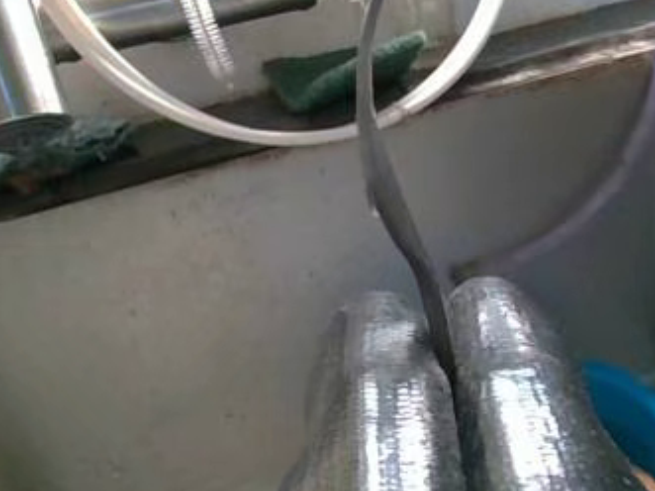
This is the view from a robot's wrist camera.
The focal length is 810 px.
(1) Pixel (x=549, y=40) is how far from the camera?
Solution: Around 42.1 cm.
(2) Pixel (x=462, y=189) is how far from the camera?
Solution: Around 41.1 cm.
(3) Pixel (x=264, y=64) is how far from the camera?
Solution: Around 41.7 cm.
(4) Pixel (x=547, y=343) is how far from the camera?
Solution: Around 7.7 cm.
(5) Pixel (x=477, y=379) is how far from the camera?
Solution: Around 7.3 cm.
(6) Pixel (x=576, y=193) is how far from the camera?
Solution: Around 42.2 cm.
